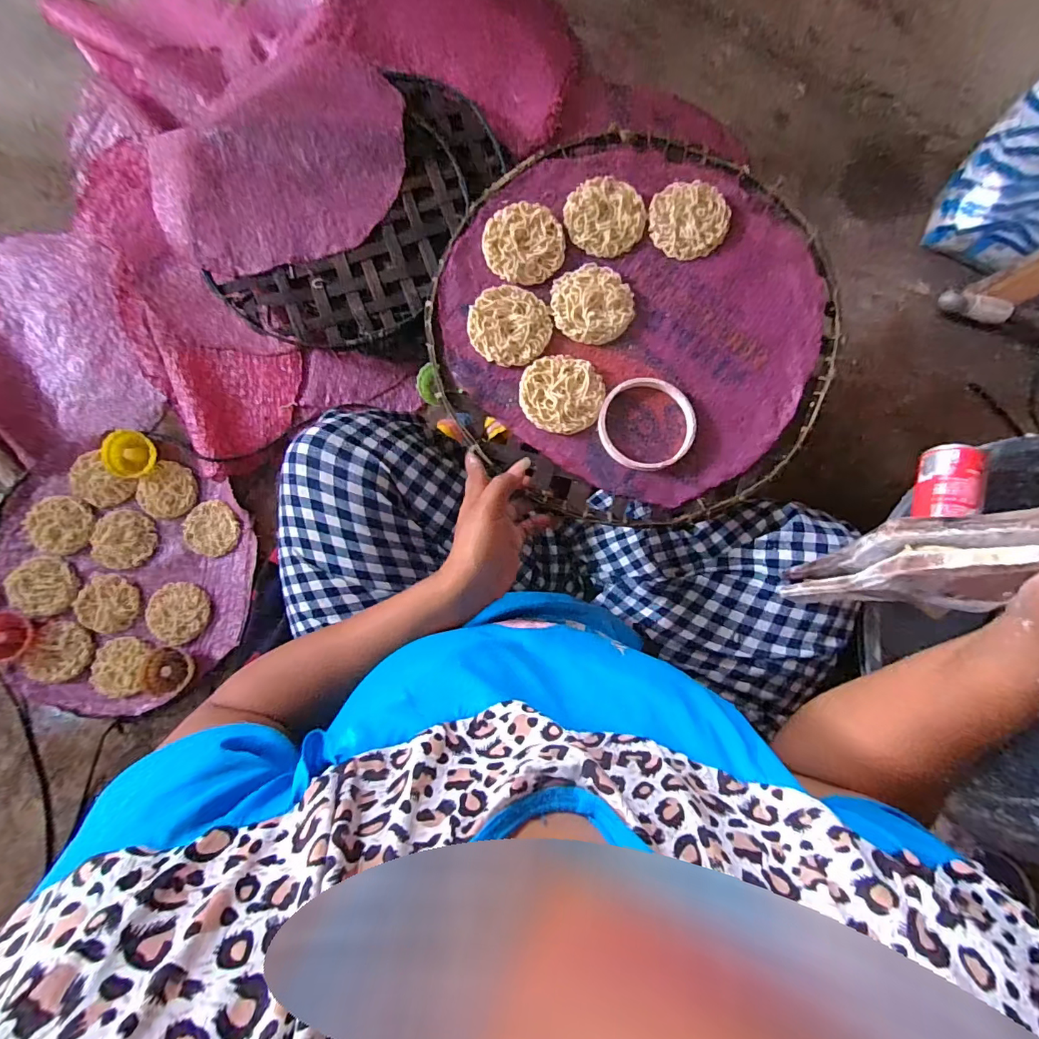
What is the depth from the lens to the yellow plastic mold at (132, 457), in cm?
63.8
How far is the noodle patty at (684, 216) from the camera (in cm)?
46.5
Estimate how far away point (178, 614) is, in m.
0.62
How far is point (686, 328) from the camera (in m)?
0.44
